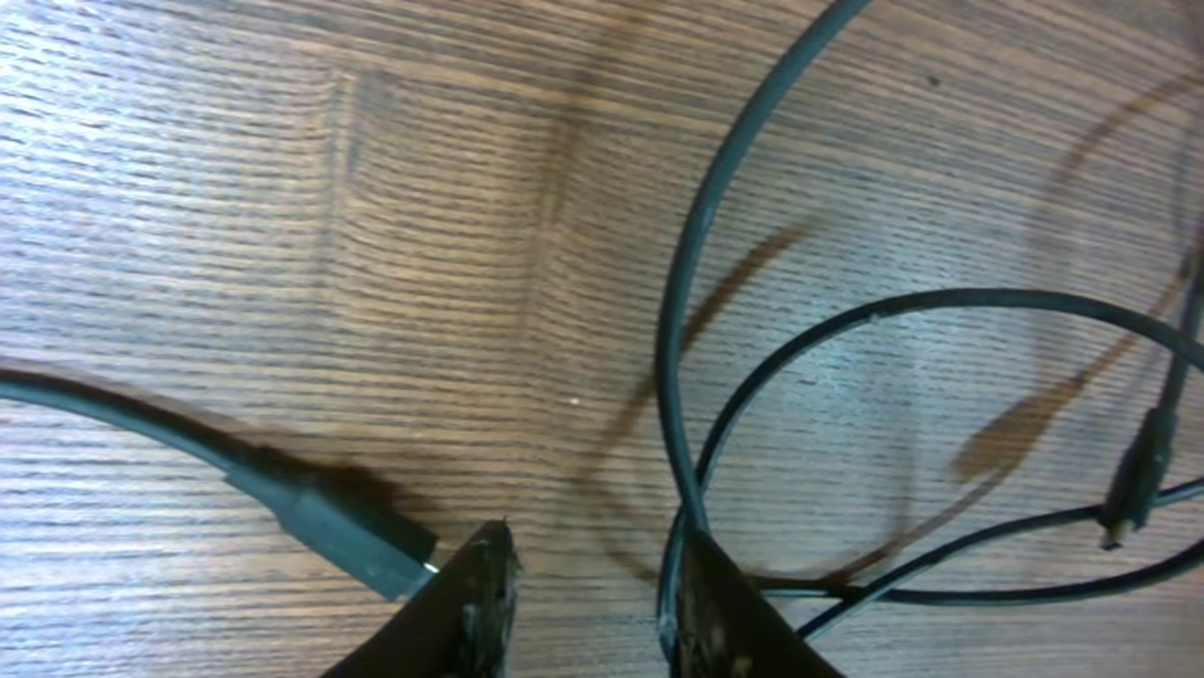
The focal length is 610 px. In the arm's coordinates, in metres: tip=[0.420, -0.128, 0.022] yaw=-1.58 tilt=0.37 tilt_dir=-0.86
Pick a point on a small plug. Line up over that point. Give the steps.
Small plug: at (1135, 477)
Going straight down, the gripper lands at: (553, 470)
Error right in the picture ≈ 0.156 m
Error up in the picture ≈ -0.016 m
Picture right, in the arm's axes = (cos(yaw), sin(yaw)) = (cos(-1.58), sin(-1.58)) = (-0.009, -1.000)
Picture up, in the arm's axes = (-sin(yaw), cos(yaw)) = (1.000, -0.009)
Move = error right × picture right + error up × picture up = 0.156 × (-0.009, -1.000) + (-0.016) × (1.000, -0.009) = (-0.017, -0.156) m
New position = tip + move = (0.420, -0.128) + (-0.017, -0.156) = (0.403, -0.284) m
Length of the move = √((-0.017)² + (-0.156)²) = 0.157 m
Lined up to begin with (within 0.02 m)? 0.157 ≥ 0.02, so no
